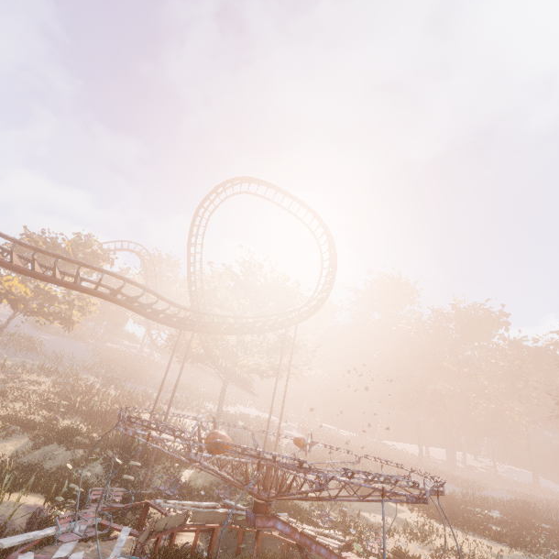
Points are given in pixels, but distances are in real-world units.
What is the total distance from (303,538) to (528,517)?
114 ft

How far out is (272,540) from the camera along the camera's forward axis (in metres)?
12.5

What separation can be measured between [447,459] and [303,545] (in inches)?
3640

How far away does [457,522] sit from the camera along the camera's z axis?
64.5 ft

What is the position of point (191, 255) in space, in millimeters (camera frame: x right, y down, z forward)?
(-7735, -2123, 25852)

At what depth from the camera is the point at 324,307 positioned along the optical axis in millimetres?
65759

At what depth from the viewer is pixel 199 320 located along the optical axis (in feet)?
61.3

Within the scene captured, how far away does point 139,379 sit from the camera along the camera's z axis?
45727mm

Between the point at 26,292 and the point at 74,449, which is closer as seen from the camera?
the point at 74,449

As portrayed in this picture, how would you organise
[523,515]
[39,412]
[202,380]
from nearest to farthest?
[39,412] < [523,515] < [202,380]

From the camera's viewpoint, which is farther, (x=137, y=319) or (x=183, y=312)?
(x=137, y=319)

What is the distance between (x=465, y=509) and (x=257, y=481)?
28.2 m

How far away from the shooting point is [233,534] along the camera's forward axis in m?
13.2

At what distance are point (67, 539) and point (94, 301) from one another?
33.3 metres

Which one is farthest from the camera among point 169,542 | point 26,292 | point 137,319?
point 137,319

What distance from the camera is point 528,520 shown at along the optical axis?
86.9 feet

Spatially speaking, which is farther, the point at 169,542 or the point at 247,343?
the point at 247,343

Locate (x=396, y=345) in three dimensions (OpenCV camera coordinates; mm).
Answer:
(25215, 14199, 63612)

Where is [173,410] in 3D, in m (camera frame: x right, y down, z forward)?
(-13.25, 16.37, 36.89)

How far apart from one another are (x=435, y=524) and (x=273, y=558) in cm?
1423

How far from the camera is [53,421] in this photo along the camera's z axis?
2145cm

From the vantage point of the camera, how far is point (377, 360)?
213 ft

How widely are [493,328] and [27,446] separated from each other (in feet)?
263
